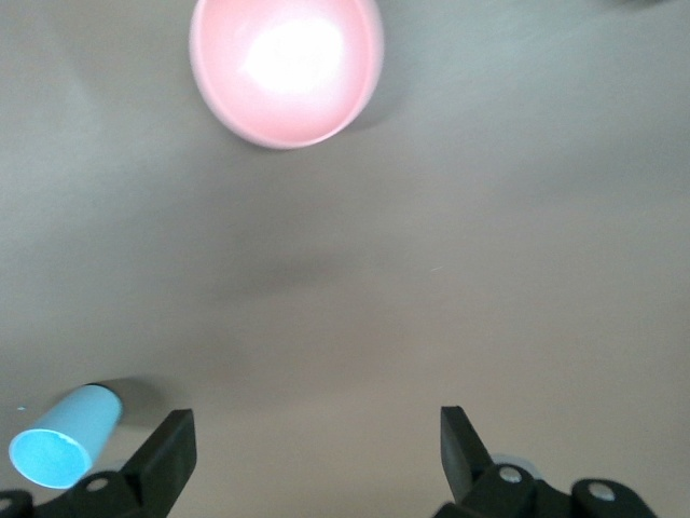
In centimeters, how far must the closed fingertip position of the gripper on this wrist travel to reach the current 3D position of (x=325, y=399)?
32.4

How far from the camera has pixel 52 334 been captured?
44.6 centimetres

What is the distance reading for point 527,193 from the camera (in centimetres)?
38.2

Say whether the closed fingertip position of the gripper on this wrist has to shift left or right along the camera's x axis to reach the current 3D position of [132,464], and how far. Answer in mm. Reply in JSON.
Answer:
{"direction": "left", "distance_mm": 49}

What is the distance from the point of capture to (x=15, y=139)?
1.224 ft

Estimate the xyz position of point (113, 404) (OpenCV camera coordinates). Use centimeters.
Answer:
(-26.0, 15.9, 45.9)

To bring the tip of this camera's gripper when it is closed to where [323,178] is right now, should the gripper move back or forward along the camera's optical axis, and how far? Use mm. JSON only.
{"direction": "forward", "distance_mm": 218}

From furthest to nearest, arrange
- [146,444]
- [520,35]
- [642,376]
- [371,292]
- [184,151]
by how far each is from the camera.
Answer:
[642,376]
[371,292]
[184,151]
[520,35]
[146,444]

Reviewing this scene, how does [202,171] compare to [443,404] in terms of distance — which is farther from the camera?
[443,404]

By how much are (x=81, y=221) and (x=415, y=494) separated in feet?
1.620

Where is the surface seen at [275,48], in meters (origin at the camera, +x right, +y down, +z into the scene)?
(-0.057, -0.169, 0.330)

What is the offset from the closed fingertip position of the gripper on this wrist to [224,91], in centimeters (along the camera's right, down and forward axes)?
(-8.4, -19.0, 15.6)

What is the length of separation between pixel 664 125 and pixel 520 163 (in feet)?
0.409

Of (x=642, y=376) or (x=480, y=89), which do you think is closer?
(x=480, y=89)

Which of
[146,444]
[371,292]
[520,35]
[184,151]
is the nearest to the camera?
[146,444]

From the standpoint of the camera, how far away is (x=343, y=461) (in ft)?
1.655

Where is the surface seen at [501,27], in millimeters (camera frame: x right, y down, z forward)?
(125, -189, 335)

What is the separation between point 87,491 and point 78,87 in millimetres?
370

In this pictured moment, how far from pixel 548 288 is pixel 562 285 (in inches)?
0.54

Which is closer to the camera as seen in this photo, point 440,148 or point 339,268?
point 440,148

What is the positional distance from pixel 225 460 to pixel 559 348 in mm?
409

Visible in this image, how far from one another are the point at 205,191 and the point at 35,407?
0.345 metres

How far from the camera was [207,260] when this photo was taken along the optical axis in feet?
1.354

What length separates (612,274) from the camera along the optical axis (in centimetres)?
40.9

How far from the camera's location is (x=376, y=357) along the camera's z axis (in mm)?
450

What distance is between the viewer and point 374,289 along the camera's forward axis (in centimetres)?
42.1

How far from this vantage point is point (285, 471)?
512 millimetres
